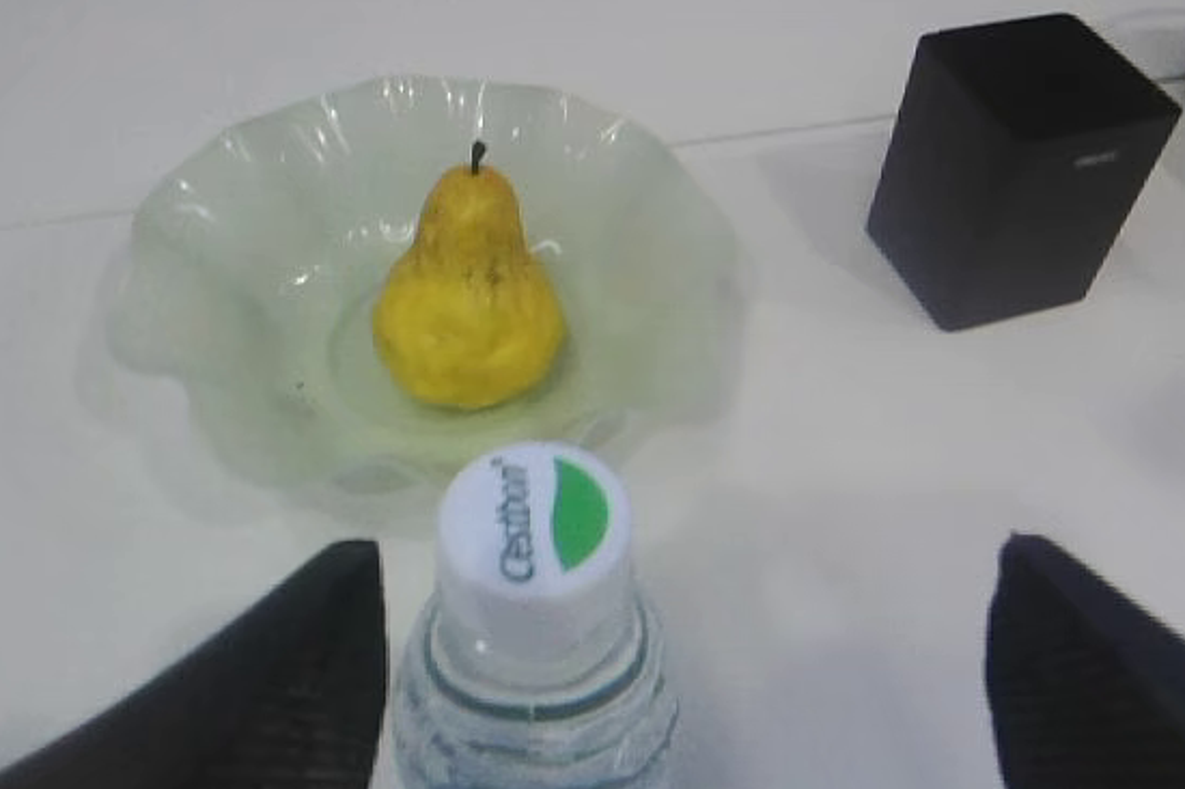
Input: Any idea how wide the pear is? I need it in mm. A rough figure will do.
Output: ~59 mm
Input: how far is the bottle seen at (533,701) from the pear seen at (466,313) in real life
I need it in mm. A rough figure will do.
Output: ~195 mm
